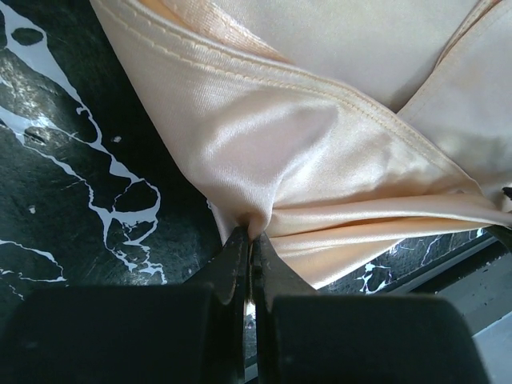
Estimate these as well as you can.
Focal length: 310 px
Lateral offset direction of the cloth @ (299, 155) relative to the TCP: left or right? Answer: right
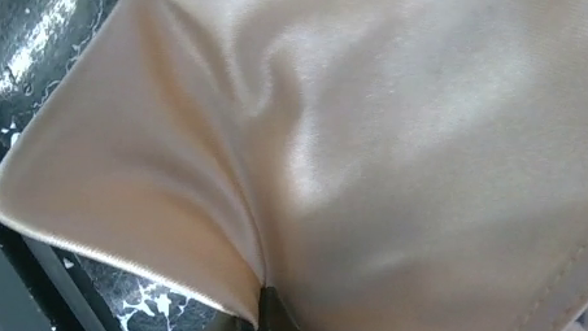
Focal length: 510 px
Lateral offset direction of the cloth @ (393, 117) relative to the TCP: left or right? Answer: right
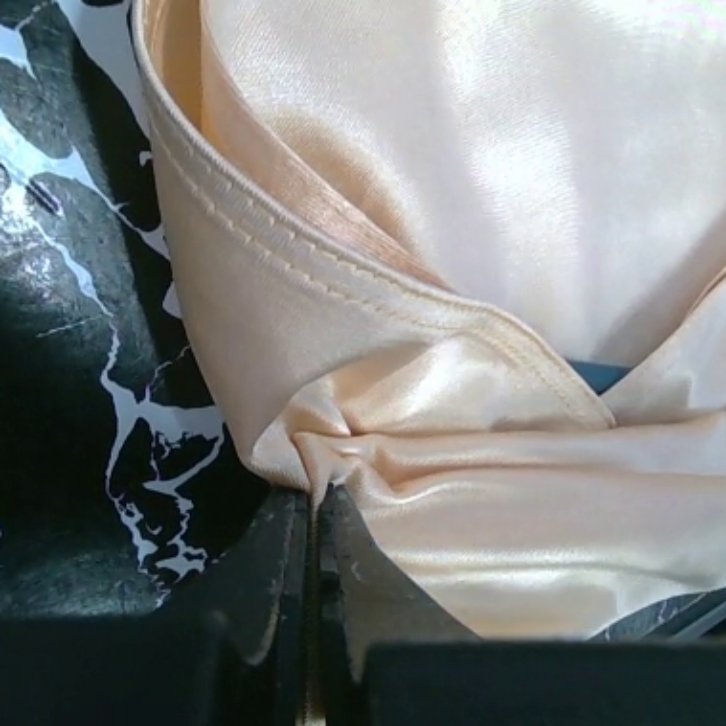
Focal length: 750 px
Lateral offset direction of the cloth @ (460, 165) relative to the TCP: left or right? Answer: right
